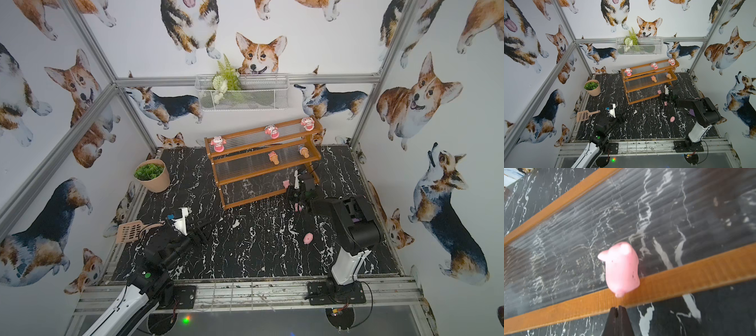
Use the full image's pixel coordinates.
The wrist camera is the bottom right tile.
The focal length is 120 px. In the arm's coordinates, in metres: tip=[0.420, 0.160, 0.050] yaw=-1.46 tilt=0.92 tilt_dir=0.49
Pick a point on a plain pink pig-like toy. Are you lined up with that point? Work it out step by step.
Plain pink pig-like toy: at (622, 268)
Where the gripper would land, going straight down: (634, 308)
Gap right in the picture ≈ 0.007 m, ignoring height (the point only appears left of the landing spot because of the viewpoint)
Gap up in the picture ≈ 0.031 m
Picture right, in the arm's axes = (cos(yaw), sin(yaw)) = (cos(-1.46), sin(-1.46)) = (0.111, -0.994)
Picture up, in the arm's axes = (-sin(yaw), cos(yaw)) = (0.994, 0.111)
Move = gap right × picture right + gap up × picture up = 0.007 × (0.111, -0.994) + 0.031 × (0.994, 0.111) = (0.032, -0.004) m
New position = tip + move = (0.420, 0.160) + (0.032, -0.004) = (0.452, 0.156) m
Distance to move = √(0.032² + (-0.004)²) = 0.032 m
Lined up (within 0.02 m)? 0.032 ≥ 0.02, so no
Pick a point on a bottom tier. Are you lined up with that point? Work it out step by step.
Bottom tier: at (692, 278)
Where the gripper would land, going straight down: (634, 308)
Gap right in the picture ≈ 0.056 m
Gap up in the picture ≈ 0.025 m
Picture right, in the arm's axes = (cos(yaw), sin(yaw)) = (cos(-1.46), sin(-1.46)) = (0.111, -0.994)
Picture up, in the arm's axes = (-sin(yaw), cos(yaw)) = (0.994, 0.111)
Move = gap right × picture right + gap up × picture up = 0.056 × (0.111, -0.994) + 0.025 × (0.994, 0.111) = (0.031, -0.053) m
New position = tip + move = (0.420, 0.160) + (0.031, -0.053) = (0.451, 0.107) m
Distance to move = √(0.031² + (-0.053)²) = 0.061 m
Lined up (within 0.02 m)? 0.061 ≥ 0.02, so no
